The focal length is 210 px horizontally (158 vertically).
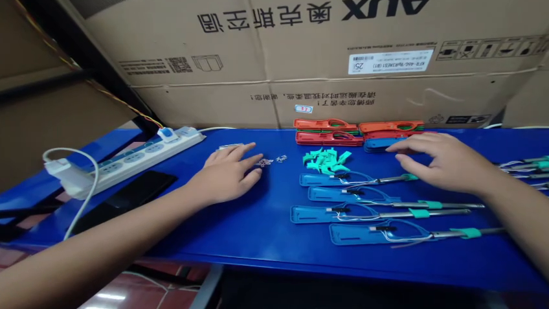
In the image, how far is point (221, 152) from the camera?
391 mm

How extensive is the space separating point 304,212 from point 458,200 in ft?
0.80

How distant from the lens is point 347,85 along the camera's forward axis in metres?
0.41

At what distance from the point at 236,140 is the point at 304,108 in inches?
8.17

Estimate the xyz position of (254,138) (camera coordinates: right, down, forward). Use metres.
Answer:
(-0.052, -0.057, 0.556)

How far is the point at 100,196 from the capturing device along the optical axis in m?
0.44

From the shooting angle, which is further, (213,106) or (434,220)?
(213,106)

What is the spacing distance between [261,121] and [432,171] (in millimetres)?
417

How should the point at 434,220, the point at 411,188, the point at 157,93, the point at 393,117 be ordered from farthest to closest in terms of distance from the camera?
the point at 157,93 → the point at 393,117 → the point at 411,188 → the point at 434,220

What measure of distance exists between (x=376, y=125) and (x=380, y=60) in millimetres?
185

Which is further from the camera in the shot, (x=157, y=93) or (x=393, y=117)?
(x=157, y=93)

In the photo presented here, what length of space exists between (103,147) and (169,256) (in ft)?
1.74

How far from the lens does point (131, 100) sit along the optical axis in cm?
56.3

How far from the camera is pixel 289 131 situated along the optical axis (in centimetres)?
55.7

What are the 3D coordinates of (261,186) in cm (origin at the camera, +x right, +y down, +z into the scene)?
(-2.2, 7.9, 40.3)

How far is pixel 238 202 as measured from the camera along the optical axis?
380 millimetres

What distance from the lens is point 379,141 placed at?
42.4cm

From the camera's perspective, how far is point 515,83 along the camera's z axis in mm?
349

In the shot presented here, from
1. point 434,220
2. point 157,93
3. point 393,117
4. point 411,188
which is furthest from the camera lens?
point 157,93

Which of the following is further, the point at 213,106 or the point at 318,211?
the point at 213,106

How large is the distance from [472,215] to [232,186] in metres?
0.36

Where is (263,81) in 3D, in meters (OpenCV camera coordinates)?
(-0.025, -0.213, 0.449)

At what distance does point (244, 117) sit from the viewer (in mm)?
565
